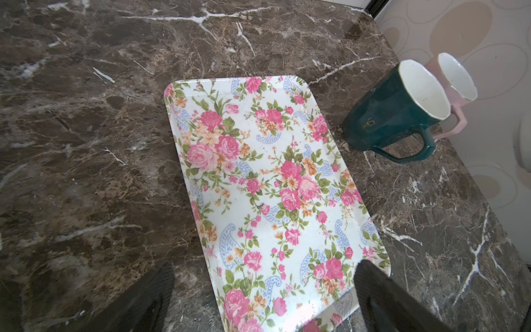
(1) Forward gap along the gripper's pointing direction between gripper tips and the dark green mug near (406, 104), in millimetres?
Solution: Close to 158 millimetres.
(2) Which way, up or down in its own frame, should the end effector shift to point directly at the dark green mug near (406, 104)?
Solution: The gripper should go up.
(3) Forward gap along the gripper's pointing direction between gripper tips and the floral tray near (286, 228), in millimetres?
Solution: Close to 105 millimetres.
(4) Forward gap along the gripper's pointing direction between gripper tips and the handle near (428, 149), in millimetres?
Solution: Close to 137 millimetres.
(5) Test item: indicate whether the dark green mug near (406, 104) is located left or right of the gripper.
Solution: Right, that's it.
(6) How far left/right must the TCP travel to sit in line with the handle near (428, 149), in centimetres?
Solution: My estimate is 19.4 centimetres to the right.
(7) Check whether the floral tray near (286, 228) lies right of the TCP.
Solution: yes
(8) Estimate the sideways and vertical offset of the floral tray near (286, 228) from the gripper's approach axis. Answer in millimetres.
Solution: Move 30 millimetres to the right and 73 millimetres down.
